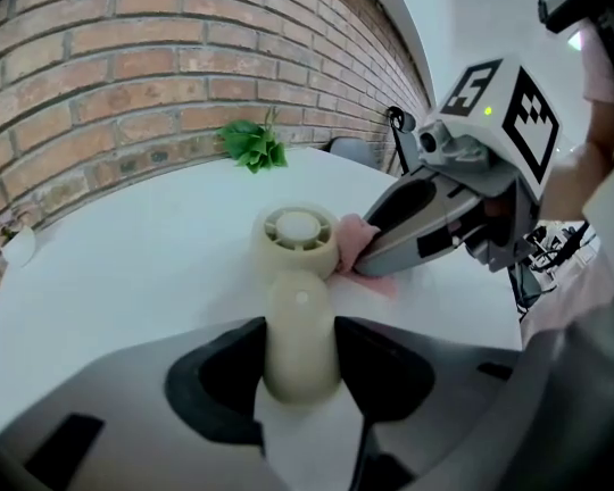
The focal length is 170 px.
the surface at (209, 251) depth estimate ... 150 mm
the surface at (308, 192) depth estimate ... 269 mm
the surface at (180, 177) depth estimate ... 253 mm
